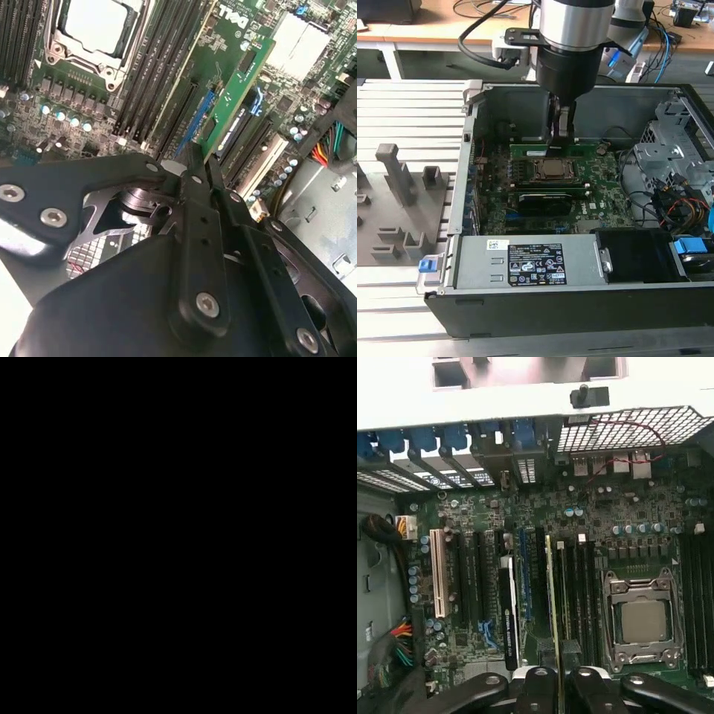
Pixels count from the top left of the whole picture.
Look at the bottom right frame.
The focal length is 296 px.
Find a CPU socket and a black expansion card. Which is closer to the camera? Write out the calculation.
CPU socket: pixel (642, 621), depth ≈ 29.1 cm
Black expansion card: pixel (509, 613), depth ≈ 22.7 cm
Comparison: 22.7 < 29.1
Closer to the camera: black expansion card
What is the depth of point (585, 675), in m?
0.11
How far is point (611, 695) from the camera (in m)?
0.09
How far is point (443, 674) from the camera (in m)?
0.30
